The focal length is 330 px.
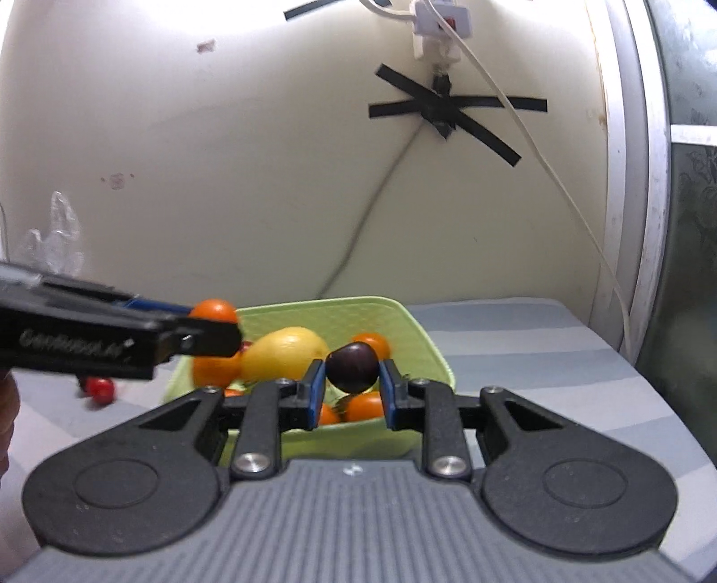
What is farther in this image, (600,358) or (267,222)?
(267,222)

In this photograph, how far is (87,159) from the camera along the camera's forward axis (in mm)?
419

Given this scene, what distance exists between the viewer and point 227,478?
5.2 centimetres

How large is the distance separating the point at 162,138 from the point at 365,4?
1.097ft

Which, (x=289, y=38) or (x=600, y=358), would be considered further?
(x=289, y=38)

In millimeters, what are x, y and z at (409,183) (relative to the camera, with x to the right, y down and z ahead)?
(72, -128, 388)

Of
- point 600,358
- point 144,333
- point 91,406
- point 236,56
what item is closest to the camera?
point 144,333

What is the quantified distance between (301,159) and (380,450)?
345mm

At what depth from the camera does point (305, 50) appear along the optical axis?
34.1 cm

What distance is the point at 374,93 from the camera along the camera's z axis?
1.163 feet

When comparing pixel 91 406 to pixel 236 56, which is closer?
pixel 91 406

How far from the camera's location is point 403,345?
260 mm

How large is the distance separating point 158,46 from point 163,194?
0.807ft

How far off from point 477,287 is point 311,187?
0.251 m

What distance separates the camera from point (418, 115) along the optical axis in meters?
0.357

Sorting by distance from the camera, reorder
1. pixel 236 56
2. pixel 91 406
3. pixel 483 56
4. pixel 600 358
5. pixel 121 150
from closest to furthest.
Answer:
pixel 91 406
pixel 600 358
pixel 483 56
pixel 236 56
pixel 121 150

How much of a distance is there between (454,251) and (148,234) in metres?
0.453

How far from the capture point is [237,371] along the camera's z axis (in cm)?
20.6

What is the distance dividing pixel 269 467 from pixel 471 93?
1.385ft

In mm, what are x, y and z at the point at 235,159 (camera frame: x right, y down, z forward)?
(-152, -171, 401)

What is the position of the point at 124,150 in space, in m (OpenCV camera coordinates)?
(-0.359, -0.220, 0.410)

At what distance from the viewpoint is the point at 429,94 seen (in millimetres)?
338

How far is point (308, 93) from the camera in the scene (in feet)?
1.189
